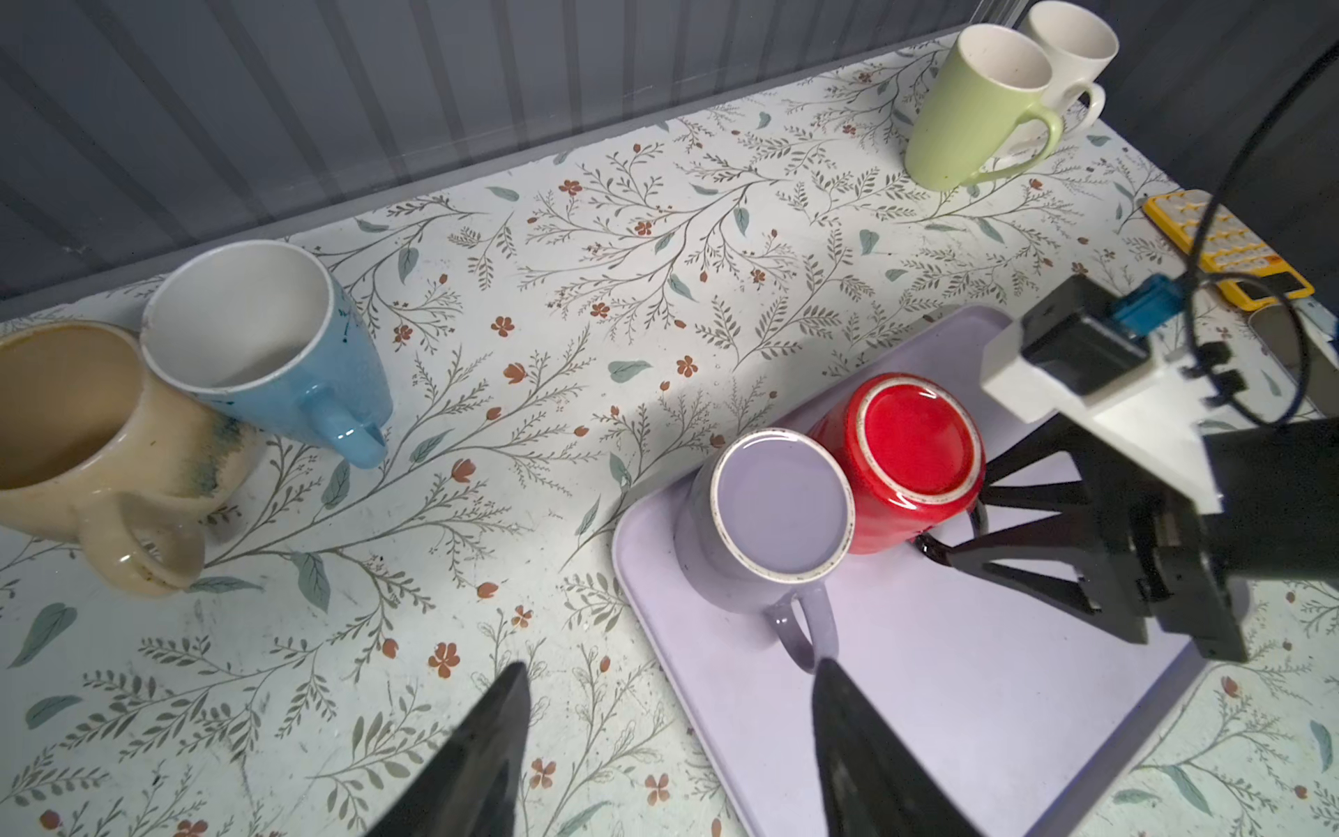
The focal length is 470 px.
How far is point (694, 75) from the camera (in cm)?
49.3
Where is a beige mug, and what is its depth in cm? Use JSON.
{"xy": [123, 460], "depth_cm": 21.3}
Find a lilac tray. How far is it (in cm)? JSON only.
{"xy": [1025, 704], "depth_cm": 28.8}
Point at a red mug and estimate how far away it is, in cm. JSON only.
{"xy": [899, 437], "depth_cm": 25.7}
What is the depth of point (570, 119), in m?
0.463
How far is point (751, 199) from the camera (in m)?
0.437
